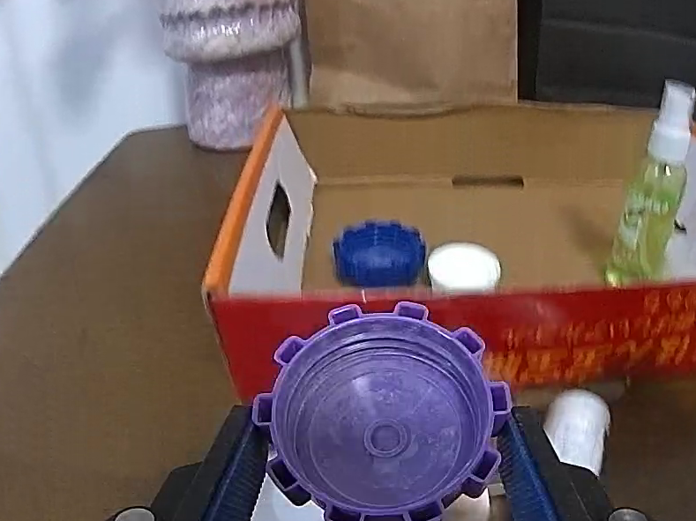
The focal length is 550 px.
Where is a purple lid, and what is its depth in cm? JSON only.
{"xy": [381, 415], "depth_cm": 11.5}
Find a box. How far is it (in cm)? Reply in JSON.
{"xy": [527, 180], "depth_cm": 42.5}
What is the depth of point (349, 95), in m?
0.508
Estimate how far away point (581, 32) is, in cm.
42.3
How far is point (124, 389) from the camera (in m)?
0.255
